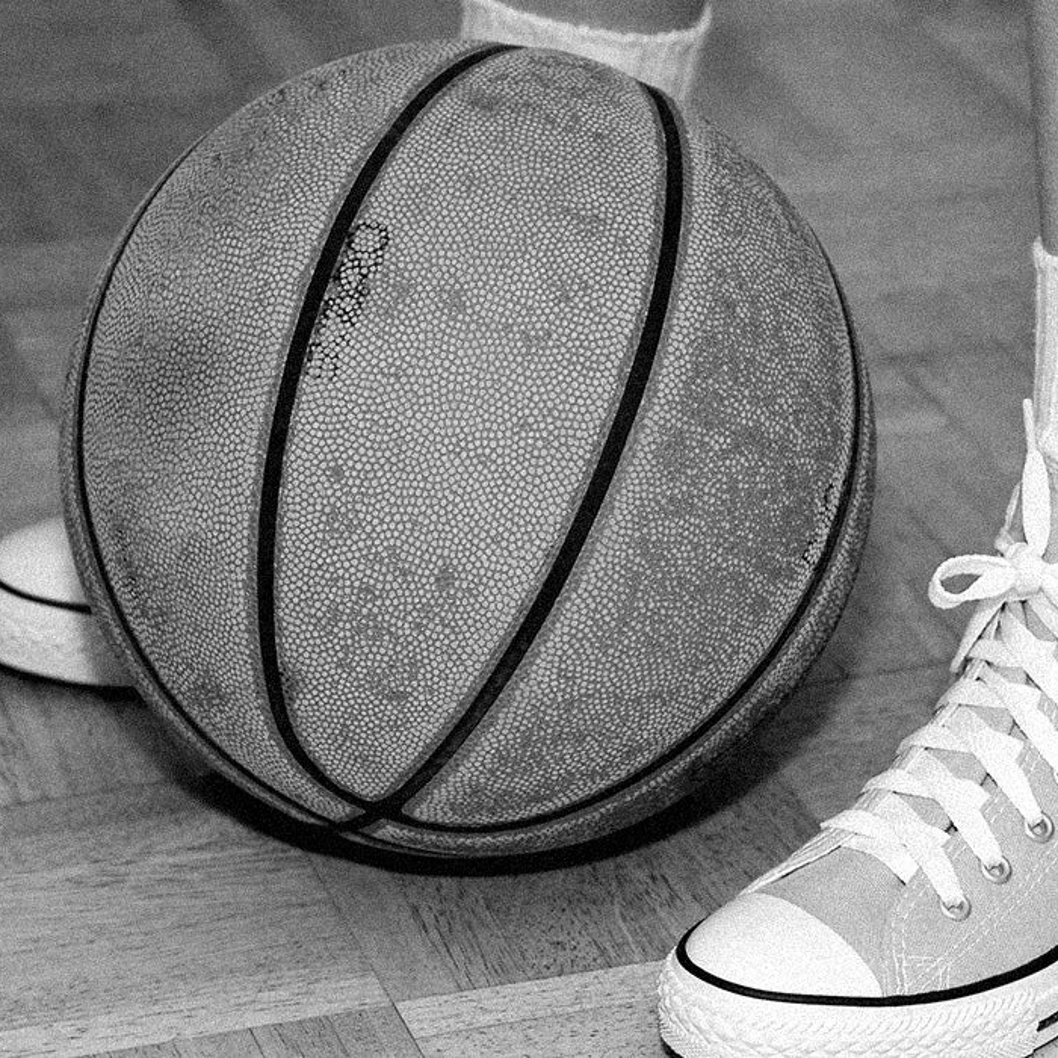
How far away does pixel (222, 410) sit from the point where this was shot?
104.0 cm
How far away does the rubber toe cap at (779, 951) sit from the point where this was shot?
105.0 cm
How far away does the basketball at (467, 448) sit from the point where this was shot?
102.6 cm
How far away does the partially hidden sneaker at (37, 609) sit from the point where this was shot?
123.2 cm
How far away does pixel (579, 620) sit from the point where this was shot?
104.0 cm
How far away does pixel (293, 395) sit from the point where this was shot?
103.1 cm
